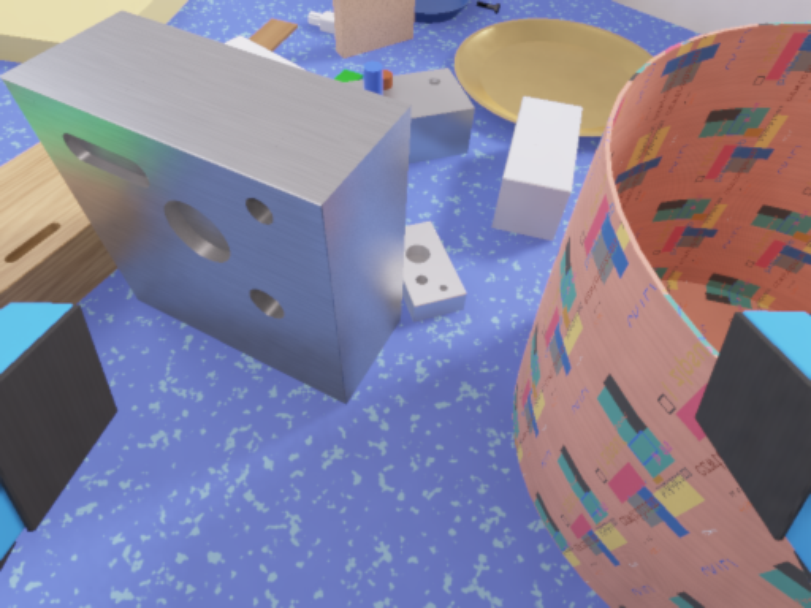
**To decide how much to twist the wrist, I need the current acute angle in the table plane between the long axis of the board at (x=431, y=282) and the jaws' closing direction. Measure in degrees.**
71 deg

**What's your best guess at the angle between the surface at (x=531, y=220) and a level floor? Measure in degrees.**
90 deg

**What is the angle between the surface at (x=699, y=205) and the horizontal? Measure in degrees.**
88 deg

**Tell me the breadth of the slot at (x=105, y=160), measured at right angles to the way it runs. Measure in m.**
0.015 m

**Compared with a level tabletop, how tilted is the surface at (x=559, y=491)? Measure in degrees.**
87 deg

